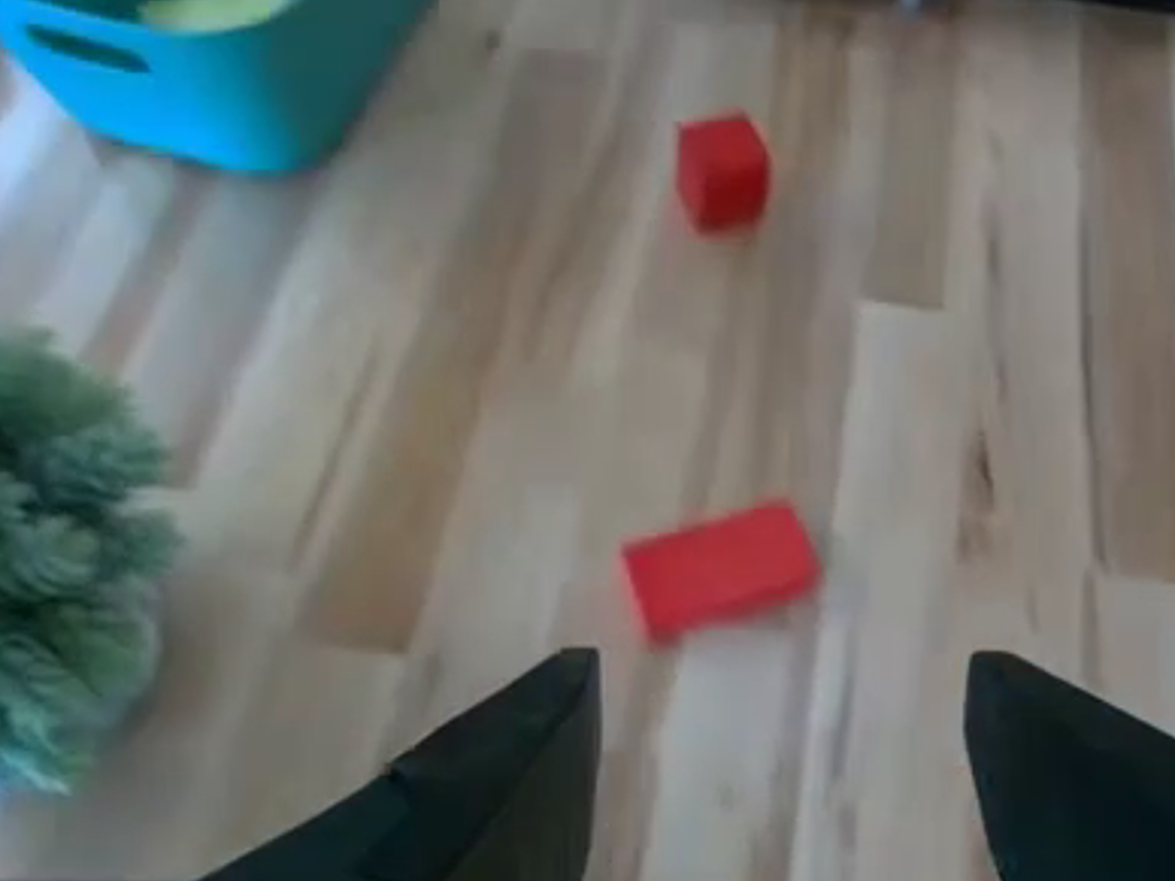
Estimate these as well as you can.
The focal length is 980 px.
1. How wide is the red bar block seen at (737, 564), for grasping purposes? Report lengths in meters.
0.03 m
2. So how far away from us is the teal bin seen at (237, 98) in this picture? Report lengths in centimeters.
36 cm
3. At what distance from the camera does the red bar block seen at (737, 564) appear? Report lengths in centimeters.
32 cm
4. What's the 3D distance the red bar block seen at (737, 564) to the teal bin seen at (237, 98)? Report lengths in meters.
0.25 m
